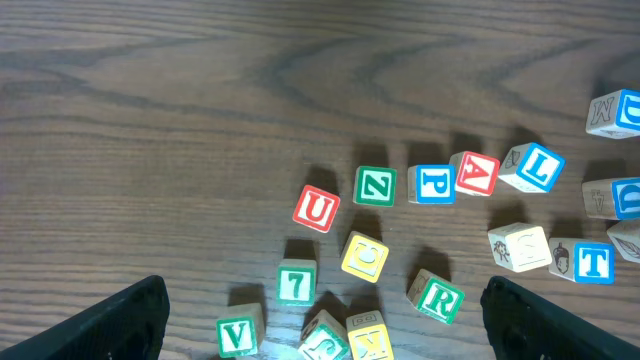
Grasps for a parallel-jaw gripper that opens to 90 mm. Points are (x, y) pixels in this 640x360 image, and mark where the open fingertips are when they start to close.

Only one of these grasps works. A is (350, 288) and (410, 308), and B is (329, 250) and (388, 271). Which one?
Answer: B

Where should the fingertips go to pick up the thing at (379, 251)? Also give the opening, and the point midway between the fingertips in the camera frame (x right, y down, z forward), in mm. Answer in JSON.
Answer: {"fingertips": [[332, 240], [391, 264]], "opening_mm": 53, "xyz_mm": [34, 61, 276]}

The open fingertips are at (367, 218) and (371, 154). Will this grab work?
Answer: Yes

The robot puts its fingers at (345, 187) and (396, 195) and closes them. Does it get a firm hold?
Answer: Yes

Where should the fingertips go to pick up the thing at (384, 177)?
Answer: [[357, 142], [387, 230]]

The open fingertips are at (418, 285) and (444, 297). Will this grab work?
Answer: No

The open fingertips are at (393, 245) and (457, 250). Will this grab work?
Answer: No

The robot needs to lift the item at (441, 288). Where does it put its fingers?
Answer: [[414, 327], [445, 255]]

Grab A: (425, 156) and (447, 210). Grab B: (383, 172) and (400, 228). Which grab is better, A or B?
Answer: A

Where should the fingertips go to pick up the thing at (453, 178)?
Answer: [[438, 146], [453, 212]]

